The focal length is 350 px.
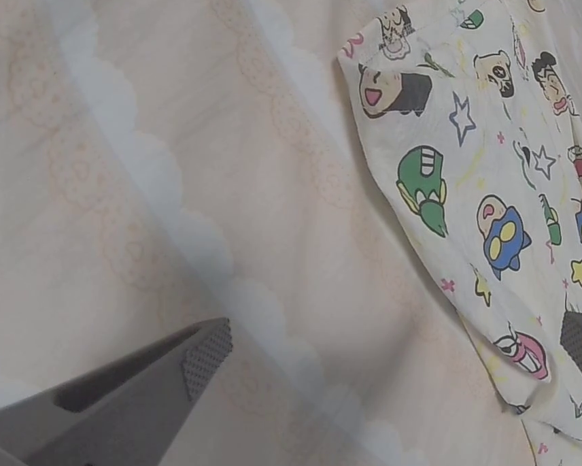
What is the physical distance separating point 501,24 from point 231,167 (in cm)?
24.9

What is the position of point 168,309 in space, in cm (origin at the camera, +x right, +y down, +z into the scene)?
(-3.9, 2.5, 11.6)

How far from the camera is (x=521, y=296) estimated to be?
195mm

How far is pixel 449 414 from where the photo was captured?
17.1 centimetres

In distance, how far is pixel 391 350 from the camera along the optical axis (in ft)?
0.52

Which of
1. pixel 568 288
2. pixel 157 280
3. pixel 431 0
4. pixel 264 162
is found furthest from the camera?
pixel 568 288

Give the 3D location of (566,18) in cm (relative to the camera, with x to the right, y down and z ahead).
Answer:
(40.3, -31.2, 35.4)

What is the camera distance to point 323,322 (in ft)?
0.47

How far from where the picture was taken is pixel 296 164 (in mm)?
141

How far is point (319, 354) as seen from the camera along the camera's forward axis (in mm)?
140

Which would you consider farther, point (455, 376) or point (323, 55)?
point (455, 376)

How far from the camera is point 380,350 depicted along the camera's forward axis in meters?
0.15

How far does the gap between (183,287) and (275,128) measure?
0.07 meters

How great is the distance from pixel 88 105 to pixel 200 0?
6.0 centimetres

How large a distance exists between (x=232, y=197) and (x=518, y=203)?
180mm

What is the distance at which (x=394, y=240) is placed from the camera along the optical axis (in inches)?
6.34

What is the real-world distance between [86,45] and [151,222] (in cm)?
6.2

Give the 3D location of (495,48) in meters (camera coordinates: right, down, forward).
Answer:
(0.149, -0.135, 0.207)

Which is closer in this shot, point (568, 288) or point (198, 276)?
point (198, 276)

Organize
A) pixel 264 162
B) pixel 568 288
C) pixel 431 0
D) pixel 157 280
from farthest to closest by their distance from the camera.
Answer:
1. pixel 568 288
2. pixel 431 0
3. pixel 264 162
4. pixel 157 280

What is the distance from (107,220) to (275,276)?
5.9cm

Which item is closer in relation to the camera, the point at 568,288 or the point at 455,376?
the point at 455,376

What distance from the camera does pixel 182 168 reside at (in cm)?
12.0
